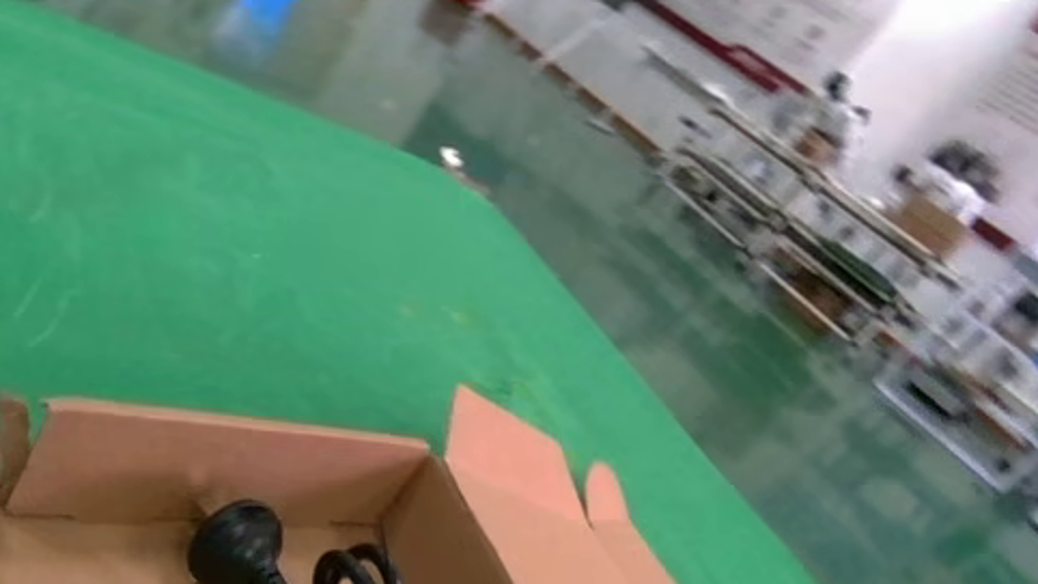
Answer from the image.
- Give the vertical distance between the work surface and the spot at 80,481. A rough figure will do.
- 32 mm
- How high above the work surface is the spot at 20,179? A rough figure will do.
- 0 mm
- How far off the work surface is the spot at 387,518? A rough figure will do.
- 20 mm
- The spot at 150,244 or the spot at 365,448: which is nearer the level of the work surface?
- the spot at 150,244
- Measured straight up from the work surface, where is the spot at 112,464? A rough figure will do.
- 41 mm
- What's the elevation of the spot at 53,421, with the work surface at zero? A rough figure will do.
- 59 mm
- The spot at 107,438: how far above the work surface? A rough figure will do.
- 53 mm
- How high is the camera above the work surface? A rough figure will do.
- 261 mm
